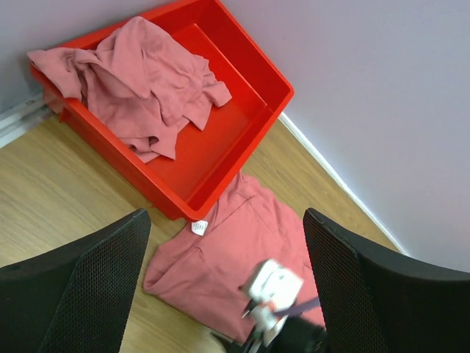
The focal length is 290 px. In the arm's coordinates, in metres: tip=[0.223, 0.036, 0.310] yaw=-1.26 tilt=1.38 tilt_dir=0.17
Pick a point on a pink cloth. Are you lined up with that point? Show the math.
Pink cloth: at (196, 272)
Spot straight below the gripper: (94, 279)
Error right in the picture ≈ 0.139 m
Error up in the picture ≈ 0.020 m
Picture right, in the arm's axes = (cos(yaw), sin(yaw)) = (cos(-1.26), sin(-1.26)) = (0.306, -0.952)
Picture up, in the arm's axes = (-sin(yaw), cos(yaw)) = (0.952, 0.306)
Move = error right × picture right + error up × picture up = 0.139 × (0.306, -0.952) + 0.020 × (0.952, 0.306) = (0.062, -0.126) m
Goal = tip + move = (0.223, 0.036) + (0.062, -0.126) = (0.285, -0.090) m
Distance to move = √(0.062² + (-0.126)²) = 0.140 m
Lined up (within 0.02 m)? 0.140 ≥ 0.02, so no
